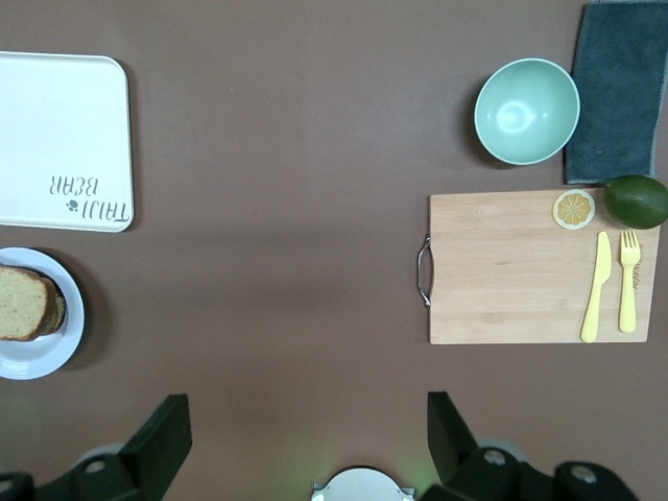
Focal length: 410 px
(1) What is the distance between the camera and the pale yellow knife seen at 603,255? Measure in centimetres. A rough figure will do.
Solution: The pale yellow knife seen at 603,255 sits about 59 cm away.
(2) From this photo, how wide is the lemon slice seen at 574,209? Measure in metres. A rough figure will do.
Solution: Around 0.06 m across.
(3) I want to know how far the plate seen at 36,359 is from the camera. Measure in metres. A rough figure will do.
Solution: It's 0.69 m away.
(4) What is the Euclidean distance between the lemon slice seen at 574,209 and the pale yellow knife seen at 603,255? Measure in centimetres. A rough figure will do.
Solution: Around 8 cm.
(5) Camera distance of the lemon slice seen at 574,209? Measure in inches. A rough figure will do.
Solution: It's about 23 in away.
